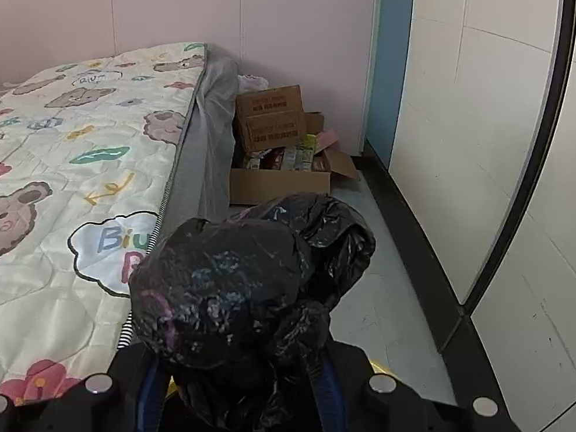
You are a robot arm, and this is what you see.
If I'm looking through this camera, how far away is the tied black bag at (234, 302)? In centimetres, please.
8.0 cm.
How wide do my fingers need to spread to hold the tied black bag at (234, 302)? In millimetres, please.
Something like 51 mm.
